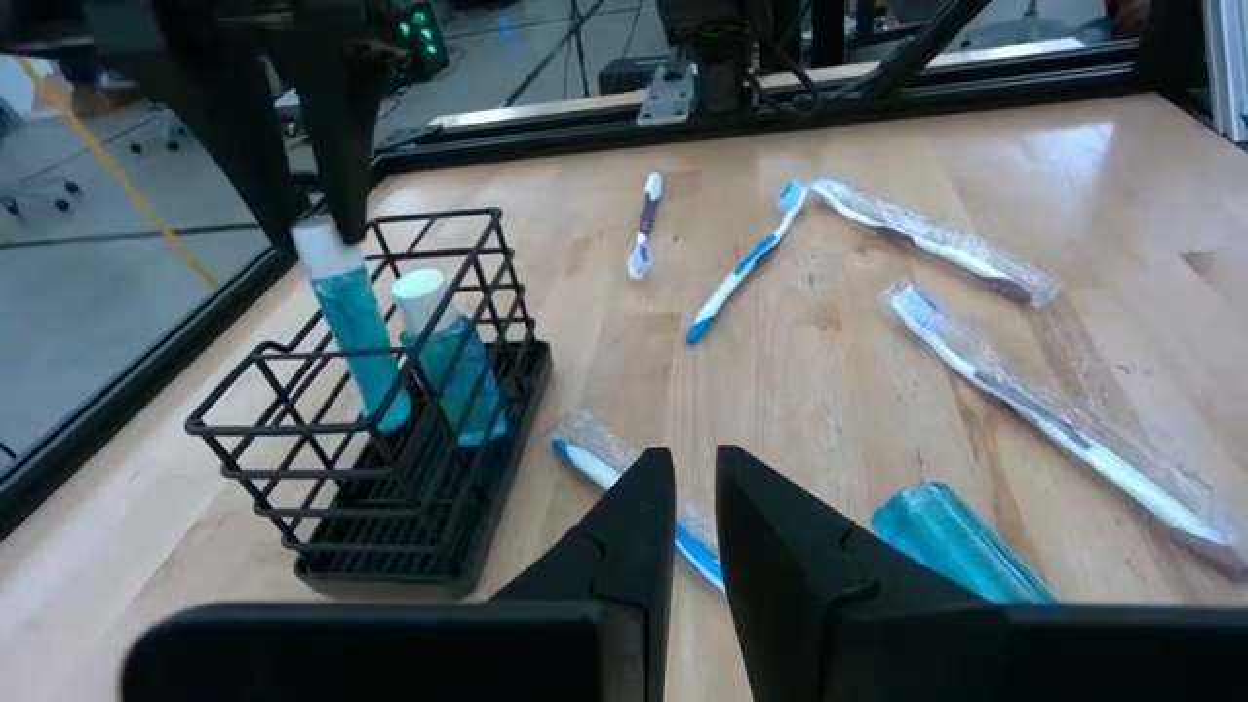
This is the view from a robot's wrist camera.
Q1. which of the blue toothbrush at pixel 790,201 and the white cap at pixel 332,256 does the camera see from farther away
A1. the blue toothbrush

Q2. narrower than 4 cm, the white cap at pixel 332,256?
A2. yes

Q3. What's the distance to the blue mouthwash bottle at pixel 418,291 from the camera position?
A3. approx. 25.8 cm

